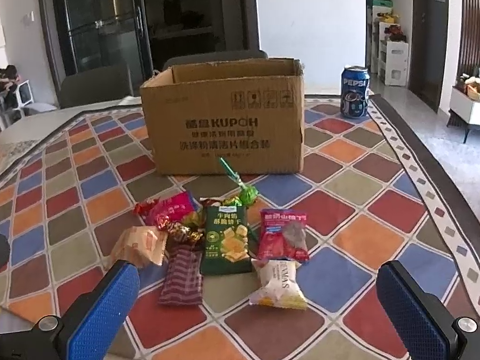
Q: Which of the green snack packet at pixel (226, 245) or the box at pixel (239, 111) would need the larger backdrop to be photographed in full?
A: the box
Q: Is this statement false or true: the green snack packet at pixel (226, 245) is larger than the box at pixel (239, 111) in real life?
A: false
